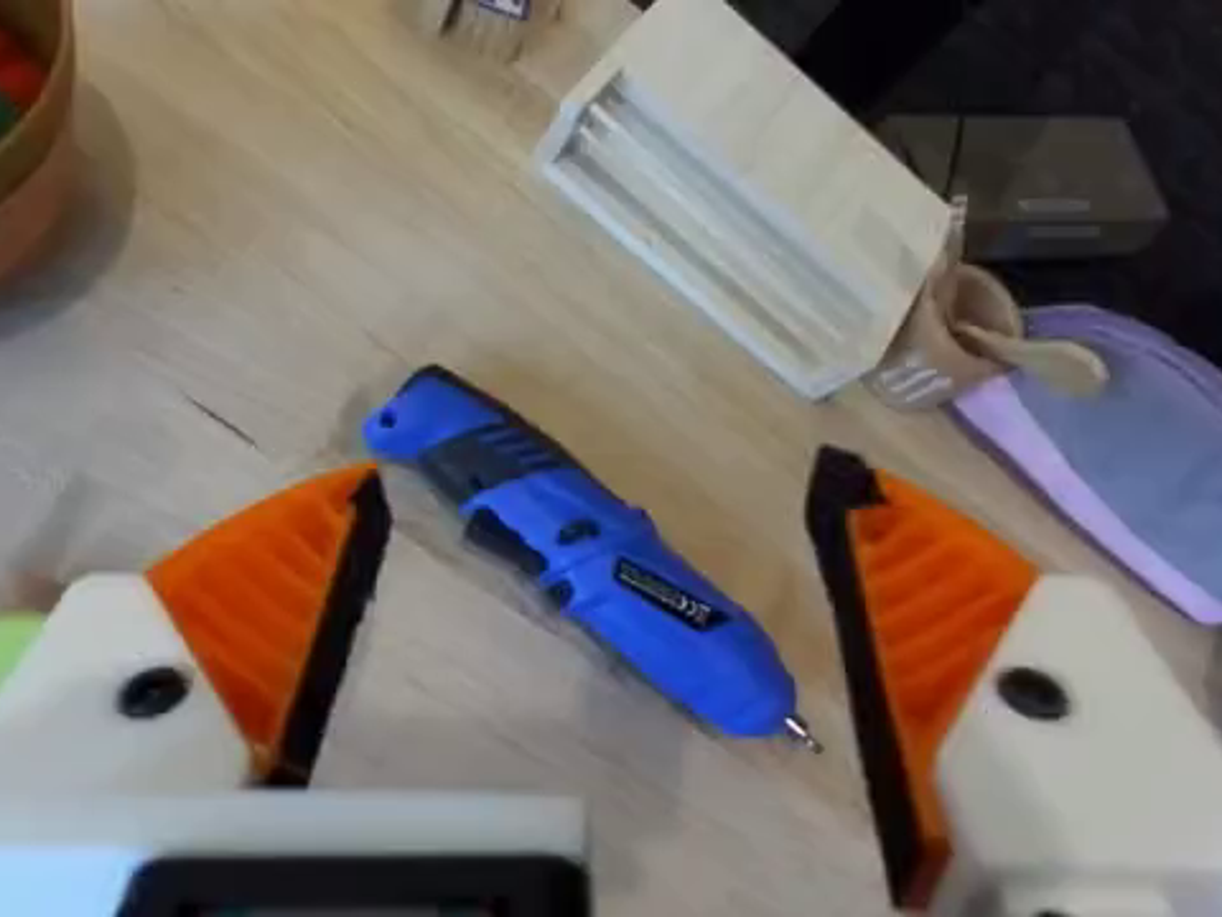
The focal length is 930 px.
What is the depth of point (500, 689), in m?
0.366
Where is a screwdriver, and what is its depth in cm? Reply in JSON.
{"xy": [586, 566], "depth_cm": 35.3}
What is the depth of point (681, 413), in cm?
43.6
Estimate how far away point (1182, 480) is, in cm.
45.3
